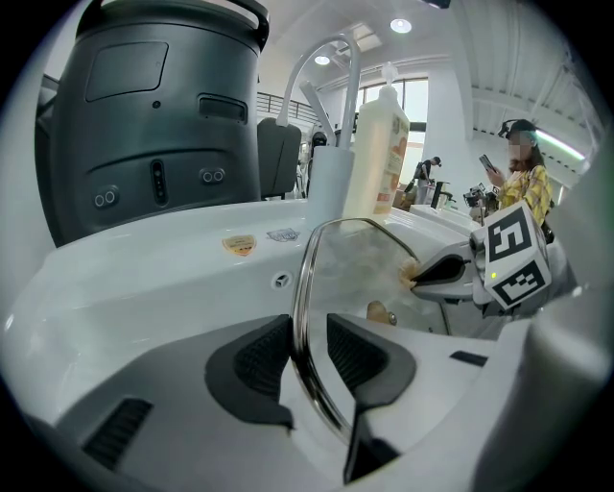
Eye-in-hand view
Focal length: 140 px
From the lens, pixel (x=355, y=376) is about 7.1 centimeters away.
In this image, the depth of pixel (x=224, y=307) is roughly 12.7 centimeters.
Along the camera's viewing axis, pixel (x=275, y=148) is 68.0 centimeters out.
By my estimate, pixel (x=247, y=317) is 14.5 centimeters from the camera.
Seen from the camera, pixel (x=413, y=282) lies at a depth of 20.4 centimeters.
The estimated depth of pixel (x=239, y=197) from the camera is 35.7 centimeters.
